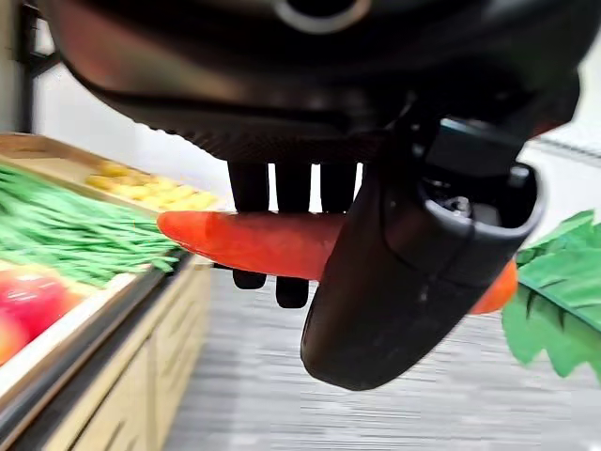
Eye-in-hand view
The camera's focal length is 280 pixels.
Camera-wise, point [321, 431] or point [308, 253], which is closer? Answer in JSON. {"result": "point [308, 253]"}
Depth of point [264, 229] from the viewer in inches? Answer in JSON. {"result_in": 4.4}
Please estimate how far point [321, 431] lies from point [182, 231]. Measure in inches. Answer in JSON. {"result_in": 38.1}
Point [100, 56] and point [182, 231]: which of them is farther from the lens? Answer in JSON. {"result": "point [182, 231]"}
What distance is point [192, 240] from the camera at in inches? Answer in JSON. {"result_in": 4.8}
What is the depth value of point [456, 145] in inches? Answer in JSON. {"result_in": 2.1}
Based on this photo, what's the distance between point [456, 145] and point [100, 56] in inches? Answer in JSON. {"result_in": 2.6}
